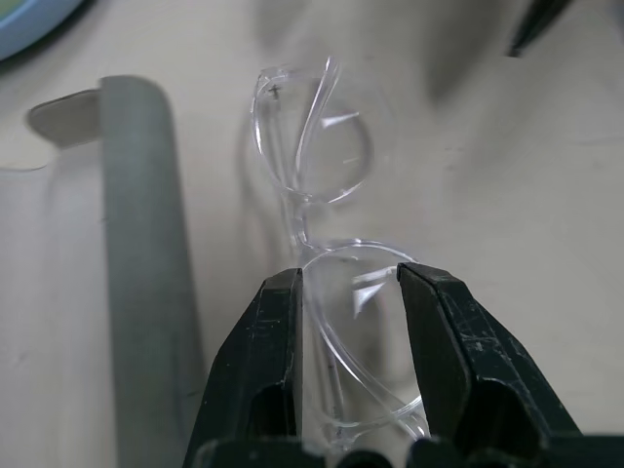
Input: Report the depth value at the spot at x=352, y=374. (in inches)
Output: 4.8 inches.
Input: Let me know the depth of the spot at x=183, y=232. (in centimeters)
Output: 14.0 centimeters.
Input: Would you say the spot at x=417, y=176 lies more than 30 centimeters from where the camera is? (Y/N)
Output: N.
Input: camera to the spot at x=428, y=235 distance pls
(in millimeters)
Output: 127 millimeters.
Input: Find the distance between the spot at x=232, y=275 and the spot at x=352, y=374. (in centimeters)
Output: 5.5 centimeters.
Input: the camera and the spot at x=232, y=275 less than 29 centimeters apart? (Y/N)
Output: Y.
